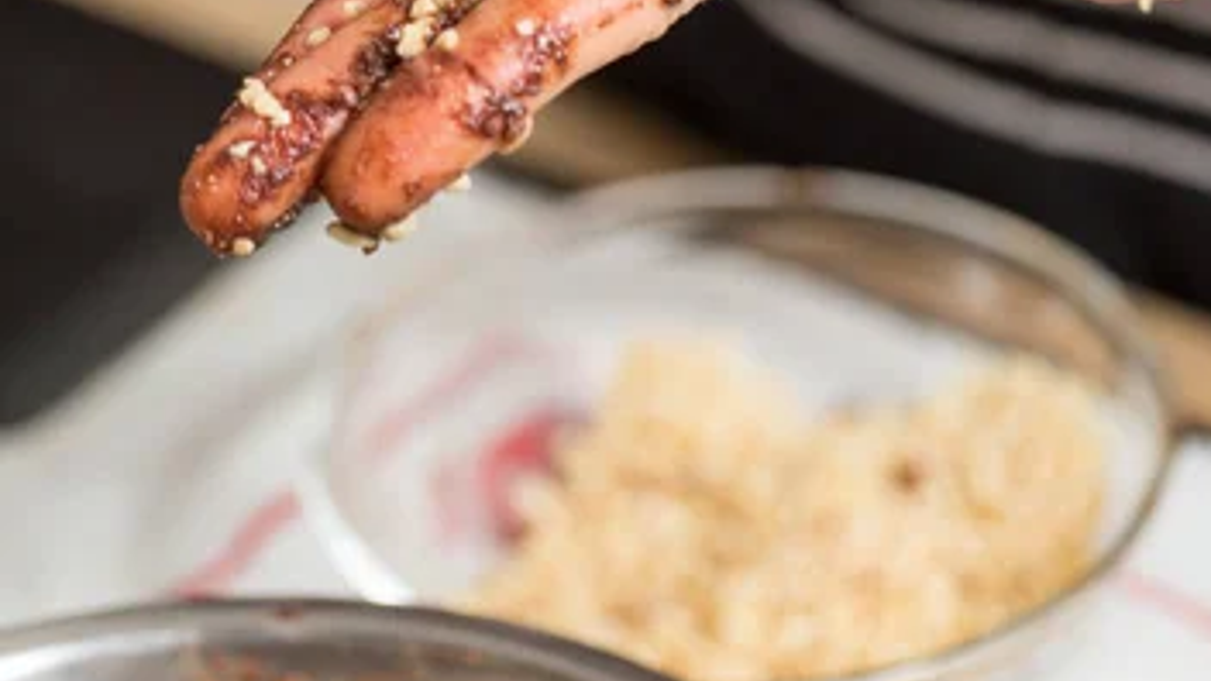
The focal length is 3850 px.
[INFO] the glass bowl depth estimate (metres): 0.759
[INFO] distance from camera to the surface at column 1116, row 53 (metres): 0.807
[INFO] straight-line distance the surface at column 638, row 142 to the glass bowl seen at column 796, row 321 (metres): 0.095
